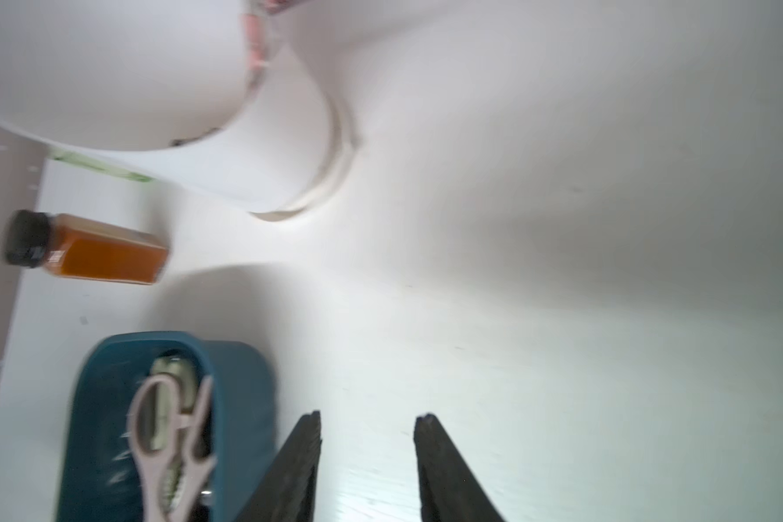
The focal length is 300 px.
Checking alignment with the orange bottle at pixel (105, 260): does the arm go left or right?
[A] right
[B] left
B
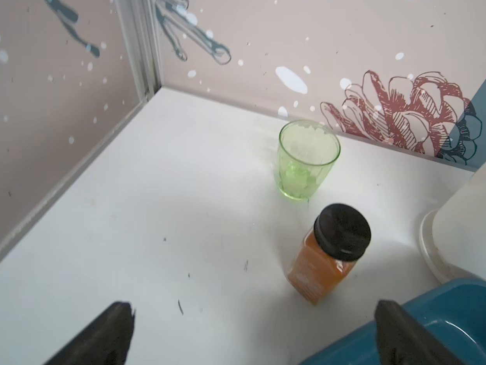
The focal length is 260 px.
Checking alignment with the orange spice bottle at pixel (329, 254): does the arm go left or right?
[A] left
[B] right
B
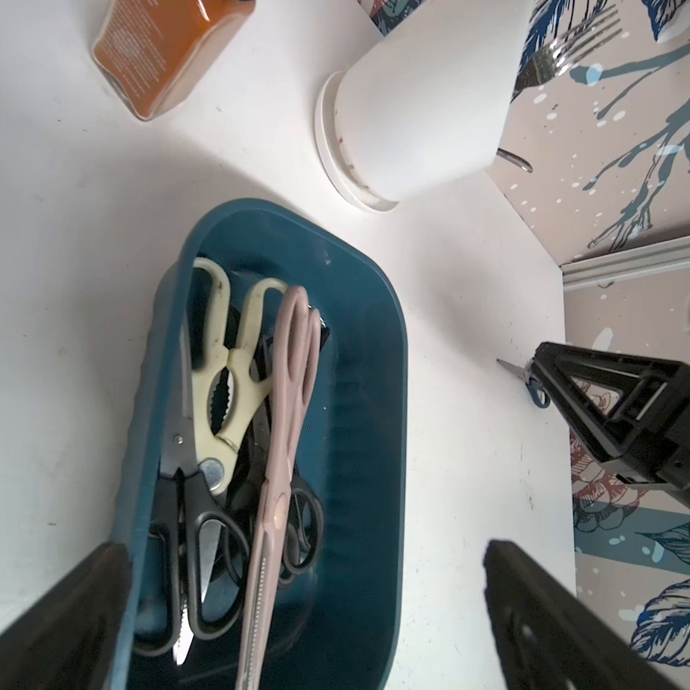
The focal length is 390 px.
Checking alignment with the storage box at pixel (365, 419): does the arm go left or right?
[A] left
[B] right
B
